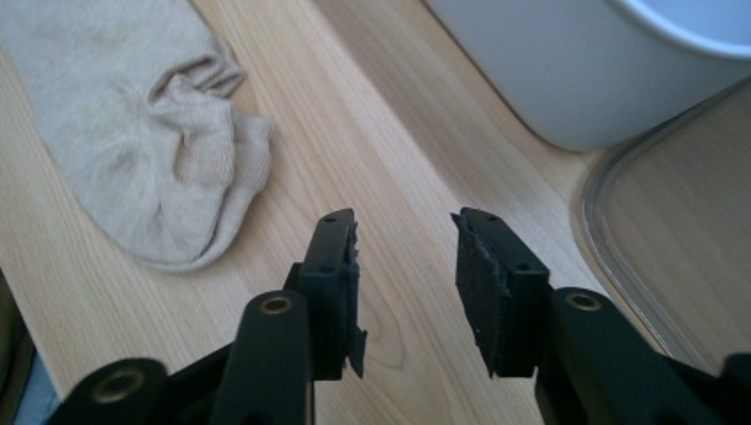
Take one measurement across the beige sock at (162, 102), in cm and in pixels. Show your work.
True size ≈ 9.0 cm
Edges: (53, 157), (235, 66)
Size in pixels = √((235 − 53)² + (157 − 66)²) = 203 px
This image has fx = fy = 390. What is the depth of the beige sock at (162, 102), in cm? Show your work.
Depth = focal length × true size ÷ size in pixels = 390 × 9.0 ÷ 203 = 17.3 cm
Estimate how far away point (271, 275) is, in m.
0.159
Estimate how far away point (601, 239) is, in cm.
16.3
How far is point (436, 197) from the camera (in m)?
0.167
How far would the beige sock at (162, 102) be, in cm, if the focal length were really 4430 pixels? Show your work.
Depth = focal length × true size ÷ size in pixels = 4430 × 9.0 ÷ 203 = 196.4 cm
